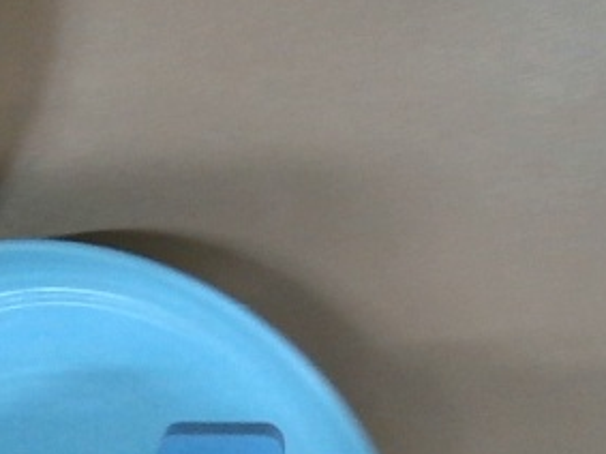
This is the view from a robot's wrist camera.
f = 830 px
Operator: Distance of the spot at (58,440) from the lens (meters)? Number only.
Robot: 0.239
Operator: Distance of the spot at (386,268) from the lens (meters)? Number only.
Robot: 0.235
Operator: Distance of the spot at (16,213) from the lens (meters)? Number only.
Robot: 0.239
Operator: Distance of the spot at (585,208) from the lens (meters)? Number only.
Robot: 0.229
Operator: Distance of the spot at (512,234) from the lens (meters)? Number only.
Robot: 0.231
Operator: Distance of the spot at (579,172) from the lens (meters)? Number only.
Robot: 0.228
